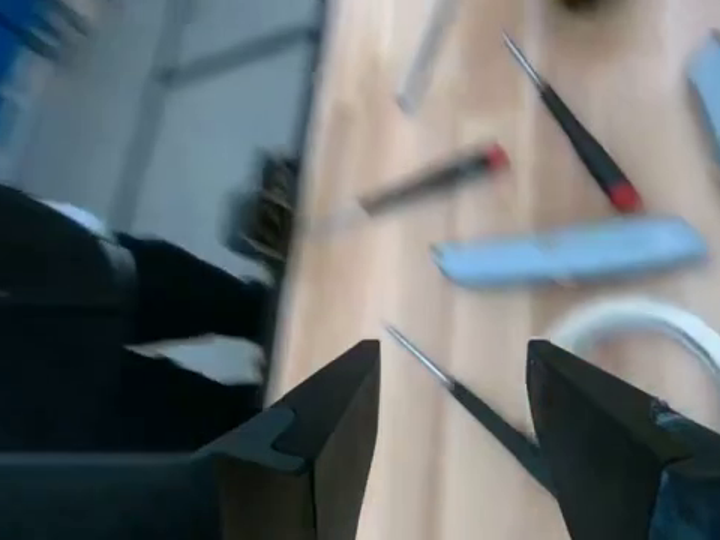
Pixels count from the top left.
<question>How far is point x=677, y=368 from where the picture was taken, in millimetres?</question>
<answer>226 mm.</answer>
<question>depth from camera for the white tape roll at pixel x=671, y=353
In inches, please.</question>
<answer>9 in.</answer>
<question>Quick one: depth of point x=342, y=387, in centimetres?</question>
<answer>8 cm.</answer>
